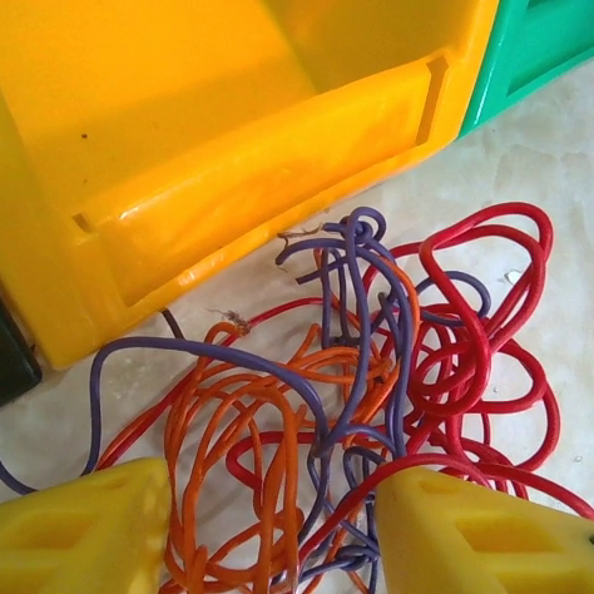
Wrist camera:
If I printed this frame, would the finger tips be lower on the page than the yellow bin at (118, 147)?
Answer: Yes.
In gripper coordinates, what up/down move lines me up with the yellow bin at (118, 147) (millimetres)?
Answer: 53 up
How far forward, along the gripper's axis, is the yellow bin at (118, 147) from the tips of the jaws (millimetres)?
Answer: 61
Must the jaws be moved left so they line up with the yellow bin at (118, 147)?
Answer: Yes.
